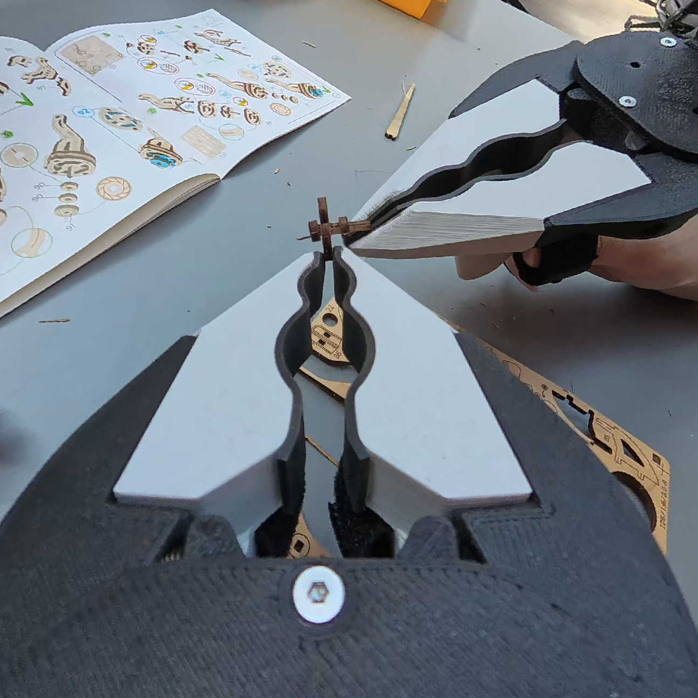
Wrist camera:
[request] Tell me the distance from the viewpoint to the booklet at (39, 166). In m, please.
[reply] 0.182
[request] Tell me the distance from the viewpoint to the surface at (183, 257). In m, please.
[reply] 0.202
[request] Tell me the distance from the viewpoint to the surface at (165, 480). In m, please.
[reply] 0.069
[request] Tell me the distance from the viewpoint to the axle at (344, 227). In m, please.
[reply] 0.144
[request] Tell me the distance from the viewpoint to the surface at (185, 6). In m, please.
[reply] 0.308
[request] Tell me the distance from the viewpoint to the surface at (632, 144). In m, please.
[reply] 0.148
